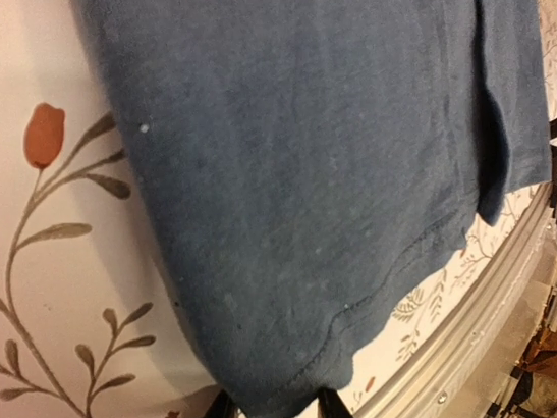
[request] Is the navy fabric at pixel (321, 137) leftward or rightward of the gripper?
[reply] My answer: right.
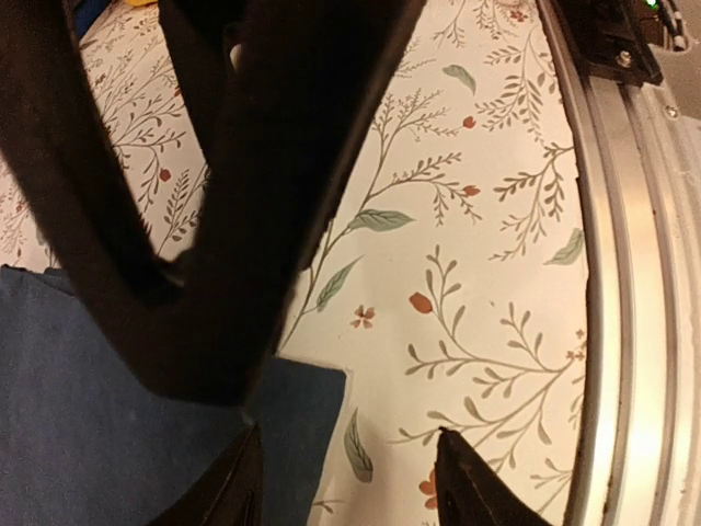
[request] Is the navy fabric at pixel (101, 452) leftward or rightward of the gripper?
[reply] My answer: left.
